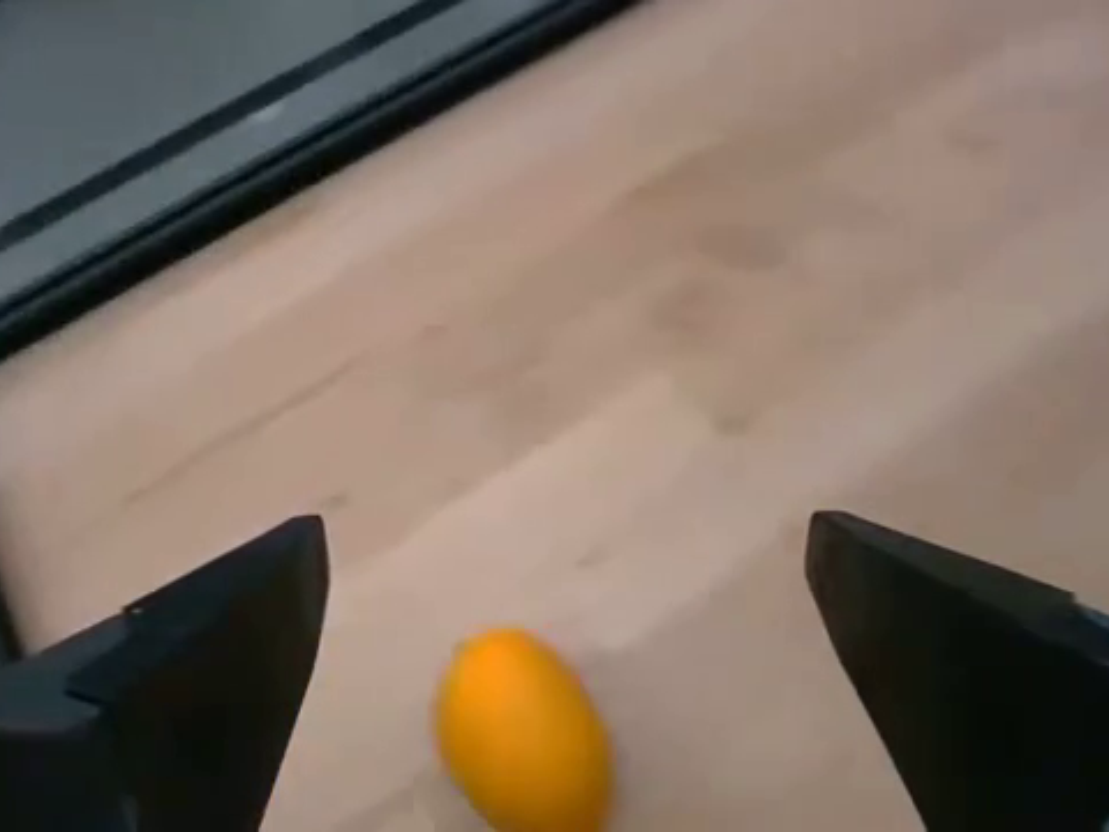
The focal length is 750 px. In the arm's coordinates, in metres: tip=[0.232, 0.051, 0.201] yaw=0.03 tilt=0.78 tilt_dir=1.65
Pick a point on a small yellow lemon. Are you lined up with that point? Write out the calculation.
Small yellow lemon: at (520, 731)
Spot straight below the gripper: (548, 677)
Error right in the image: about -0.010 m
Error up in the image: about -0.018 m
Image right, in the arm's axes = (cos(yaw), sin(yaw)) = (cos(0.03), sin(0.03)) = (1.000, 0.030)
Image up, in the arm's axes = (-sin(yaw), cos(yaw)) = (-0.030, 1.000)
Move = error right * image right + error up * image up = -0.010 * (1.000, 0.030) + (-0.018) * (-0.030, 1.000) = (-0.009, -0.018) m
New position = tip + move = (0.232, 0.051) + (-0.009, -0.018) = (0.223, 0.033) m
Length of the move = sqrt((-0.009)^2 + (-0.018)^2) = 0.02012 m
Lined up (within 0.02 m)? 0.02012 >= 0.02, so no
